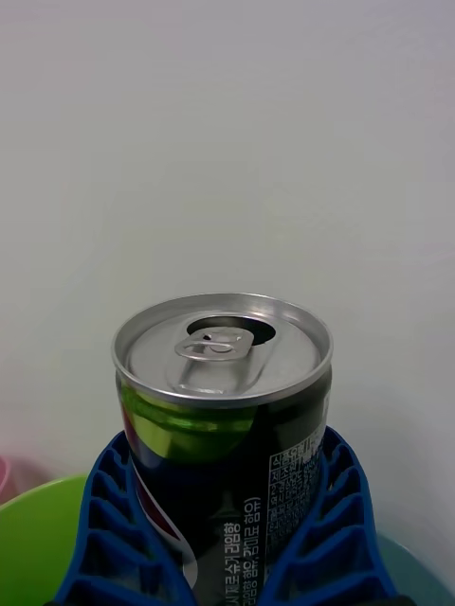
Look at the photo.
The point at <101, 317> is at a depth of 10.6 inches.
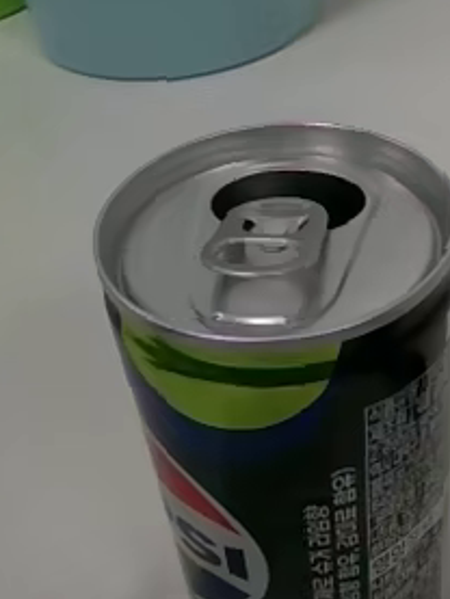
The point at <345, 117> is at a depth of 13.5 inches.
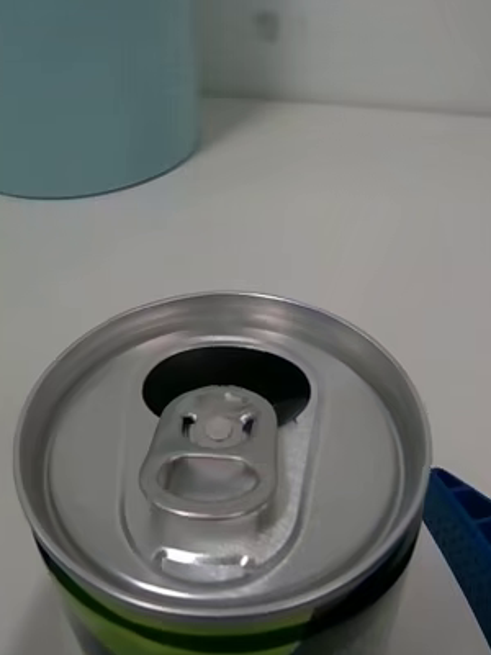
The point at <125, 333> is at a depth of 3.8 inches.
